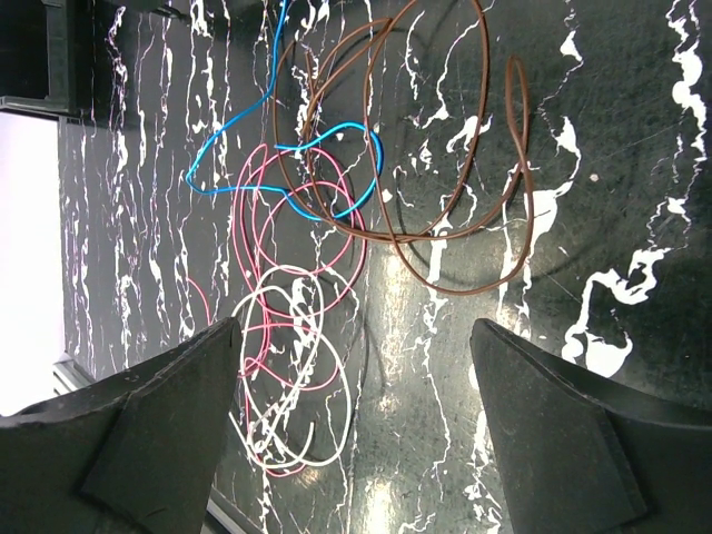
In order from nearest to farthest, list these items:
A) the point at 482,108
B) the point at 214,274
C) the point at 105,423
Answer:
the point at 105,423, the point at 482,108, the point at 214,274

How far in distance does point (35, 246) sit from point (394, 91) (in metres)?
0.685

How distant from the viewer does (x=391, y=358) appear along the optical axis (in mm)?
234

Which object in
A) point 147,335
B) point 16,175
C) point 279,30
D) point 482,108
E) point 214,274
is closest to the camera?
point 482,108

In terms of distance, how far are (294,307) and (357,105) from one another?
0.428 feet

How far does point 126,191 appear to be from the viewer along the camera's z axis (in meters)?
0.458

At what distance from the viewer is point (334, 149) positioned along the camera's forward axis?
0.825 feet

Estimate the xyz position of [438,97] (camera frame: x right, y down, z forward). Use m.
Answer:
(0.037, -0.082, 0.204)

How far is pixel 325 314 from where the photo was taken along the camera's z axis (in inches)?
10.44

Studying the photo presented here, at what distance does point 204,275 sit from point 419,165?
223mm

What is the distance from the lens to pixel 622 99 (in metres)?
0.155

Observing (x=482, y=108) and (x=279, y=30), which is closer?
(x=482, y=108)

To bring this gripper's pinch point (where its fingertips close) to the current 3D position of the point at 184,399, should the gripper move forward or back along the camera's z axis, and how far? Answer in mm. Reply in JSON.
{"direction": "back", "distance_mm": 50}

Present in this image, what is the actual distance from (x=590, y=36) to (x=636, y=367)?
12.4cm

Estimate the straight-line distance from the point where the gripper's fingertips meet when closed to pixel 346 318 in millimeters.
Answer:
105

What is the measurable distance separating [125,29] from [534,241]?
1.509 ft

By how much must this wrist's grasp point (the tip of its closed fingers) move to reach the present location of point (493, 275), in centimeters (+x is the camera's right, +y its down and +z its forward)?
(6.0, -1.8, 4.3)

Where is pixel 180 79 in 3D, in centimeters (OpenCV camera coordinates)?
(-15.2, -16.2, 36.5)

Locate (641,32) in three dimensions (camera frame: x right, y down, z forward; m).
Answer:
(0.098, -0.083, 0.149)

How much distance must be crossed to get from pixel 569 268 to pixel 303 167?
166 millimetres

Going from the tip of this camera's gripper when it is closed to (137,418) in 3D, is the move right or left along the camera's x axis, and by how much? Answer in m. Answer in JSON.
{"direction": "left", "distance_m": 0.039}

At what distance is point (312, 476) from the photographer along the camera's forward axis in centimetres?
28.6

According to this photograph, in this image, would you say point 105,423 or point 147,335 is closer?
point 105,423

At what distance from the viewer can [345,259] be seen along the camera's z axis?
25.1 cm

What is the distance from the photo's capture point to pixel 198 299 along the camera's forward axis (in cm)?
36.9

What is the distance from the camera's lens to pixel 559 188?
171 millimetres

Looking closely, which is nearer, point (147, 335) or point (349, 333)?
point (349, 333)
